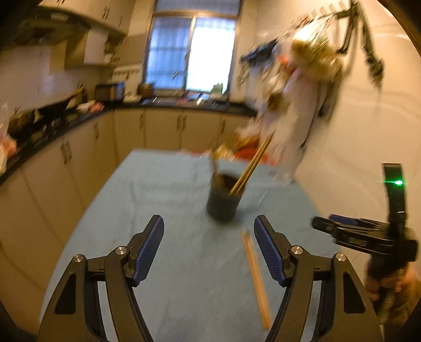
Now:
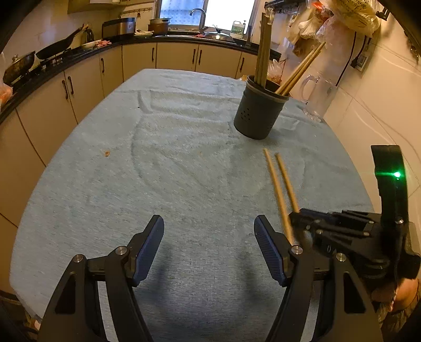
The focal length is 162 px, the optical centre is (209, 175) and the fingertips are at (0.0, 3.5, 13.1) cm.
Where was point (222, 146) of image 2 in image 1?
[195, 234]
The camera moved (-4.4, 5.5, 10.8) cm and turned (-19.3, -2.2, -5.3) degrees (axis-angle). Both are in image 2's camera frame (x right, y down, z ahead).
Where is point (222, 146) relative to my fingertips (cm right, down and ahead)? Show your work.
Same point in image 1: (195, 234)
Lens distortion: too large to triangulate
Depth by eye ≈ 26.0 cm
Right of the camera = (x − centre x) × depth ÷ focal length = (222 − 209) × 26.0 ÷ 162 = 2.1 cm
Down from the camera = (y − centre y) × depth ÷ focal length = (146 − 175) × 26.0 ÷ 162 = -4.7 cm
From the fingertips = (right, down, depth) − fingertips = (2.1, -4.7, 26.0) − (0.0, 3.5, 13.1) = (2.1, -8.2, 12.9) cm
Between the fingers? no
